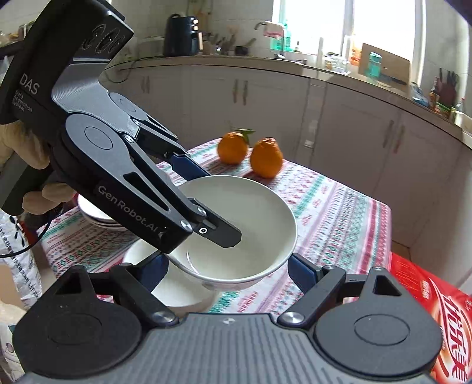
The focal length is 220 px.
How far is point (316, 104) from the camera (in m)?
0.916
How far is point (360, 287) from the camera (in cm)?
8.3
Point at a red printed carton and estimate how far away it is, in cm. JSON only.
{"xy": [409, 273], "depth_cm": 30.1}
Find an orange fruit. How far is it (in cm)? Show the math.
Location: (266, 156)
Edge pixels: (266, 137), (266, 177)
Span in pixels = 177 - 137 = 40 px
True span ≈ 9.2 cm
Depth = focal length · true span / span in pixels = 220 · 9.2 / 40 = 50.6 cm
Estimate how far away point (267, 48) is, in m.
1.283
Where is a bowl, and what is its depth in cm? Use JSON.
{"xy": [264, 219], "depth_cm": 18.0}
